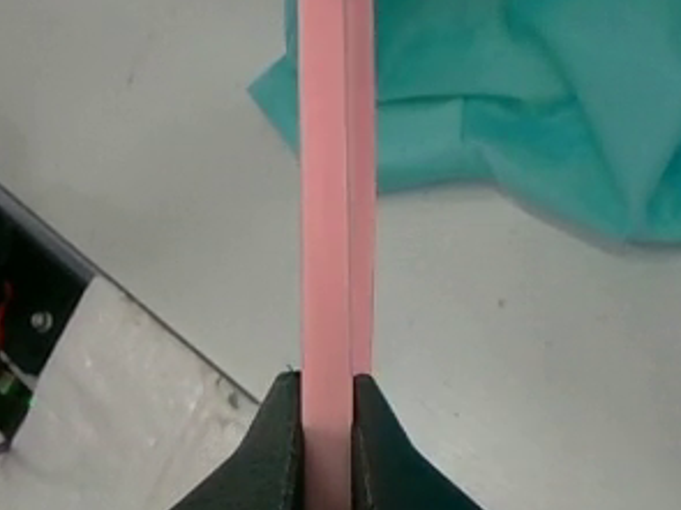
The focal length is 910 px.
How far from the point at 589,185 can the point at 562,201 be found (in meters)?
0.01

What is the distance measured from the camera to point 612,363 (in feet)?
1.36

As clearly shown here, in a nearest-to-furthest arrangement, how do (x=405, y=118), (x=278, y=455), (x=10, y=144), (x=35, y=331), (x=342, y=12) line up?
(x=278, y=455) → (x=342, y=12) → (x=405, y=118) → (x=35, y=331) → (x=10, y=144)

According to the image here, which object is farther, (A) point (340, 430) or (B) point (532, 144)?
(B) point (532, 144)

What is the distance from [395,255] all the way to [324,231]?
36.5 cm

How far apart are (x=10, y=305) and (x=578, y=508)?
1.311 ft

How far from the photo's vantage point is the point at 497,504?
0.42 metres

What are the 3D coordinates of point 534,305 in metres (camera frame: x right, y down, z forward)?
(0.094, 0.025, 0.440)

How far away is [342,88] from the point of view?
124 millimetres

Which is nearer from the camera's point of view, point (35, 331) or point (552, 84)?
point (552, 84)

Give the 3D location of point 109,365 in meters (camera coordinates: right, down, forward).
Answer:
(-0.142, 0.068, 0.560)

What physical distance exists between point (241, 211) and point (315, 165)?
16.88 inches

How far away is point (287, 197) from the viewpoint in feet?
1.75

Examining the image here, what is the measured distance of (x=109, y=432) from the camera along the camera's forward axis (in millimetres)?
546

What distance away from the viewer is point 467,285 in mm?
460

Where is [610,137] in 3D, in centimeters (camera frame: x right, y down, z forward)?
(12.2, -5.3, 41.1)

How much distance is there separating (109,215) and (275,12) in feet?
0.57

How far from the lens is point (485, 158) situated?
1.449 feet

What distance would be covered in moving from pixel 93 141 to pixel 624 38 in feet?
1.22

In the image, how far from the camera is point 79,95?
2.140 ft

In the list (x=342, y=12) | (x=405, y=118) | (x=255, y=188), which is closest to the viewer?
(x=342, y=12)

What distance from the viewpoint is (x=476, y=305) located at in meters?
0.46

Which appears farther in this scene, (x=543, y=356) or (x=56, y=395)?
(x=56, y=395)
